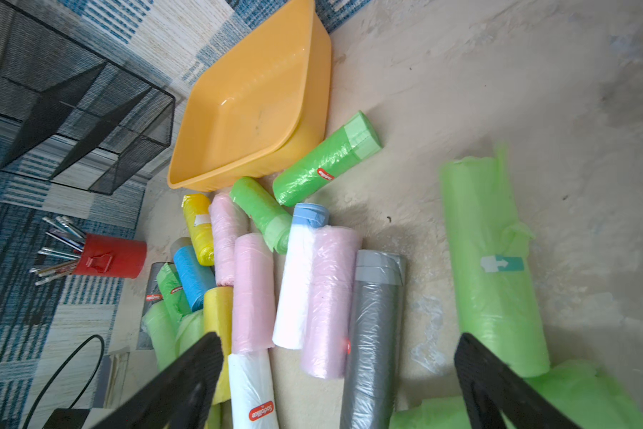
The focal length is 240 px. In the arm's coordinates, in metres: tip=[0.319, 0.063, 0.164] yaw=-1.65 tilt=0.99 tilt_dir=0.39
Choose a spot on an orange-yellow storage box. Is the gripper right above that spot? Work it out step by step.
Orange-yellow storage box: at (237, 163)
Spot straight below the gripper: (438, 331)
Offset right in the image ≈ -0.219 m
Offset up in the image ≈ 0.191 m
Image right, in the arm's axes = (cos(yaw), sin(yaw)) = (cos(-1.65), sin(-1.65)) = (-0.079, -0.997)
Image up, in the arm's axes = (-sin(yaw), cos(yaw)) = (0.997, -0.079)
Move = offset right × image right + offset up × image up = -0.219 × (-0.079, -0.997) + 0.191 × (0.997, -0.079) = (0.208, 0.203) m
New position = tip + move = (0.319, 0.063) + (0.208, 0.203) = (0.527, 0.266) m
Distance to move = √(0.208² + 0.203²) = 0.291 m
Lined up (within 0.02 m)? 0.291 ≥ 0.02, so no
